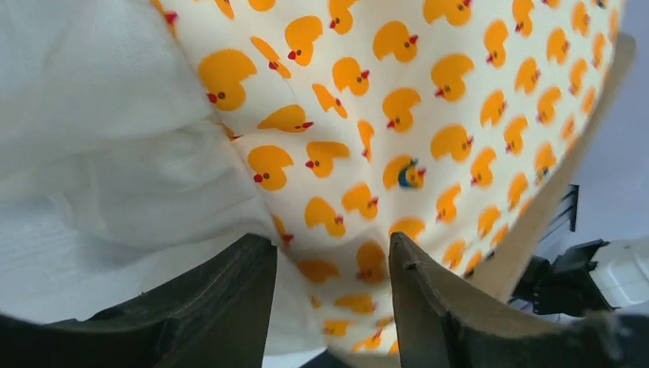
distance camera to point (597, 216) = 727 mm.
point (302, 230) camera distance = 135 mm.
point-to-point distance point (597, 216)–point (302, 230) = 783 mm.
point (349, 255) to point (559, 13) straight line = 172 mm.
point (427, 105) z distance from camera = 163 mm.
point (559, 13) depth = 207 mm.
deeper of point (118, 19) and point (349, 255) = Point (349, 255).
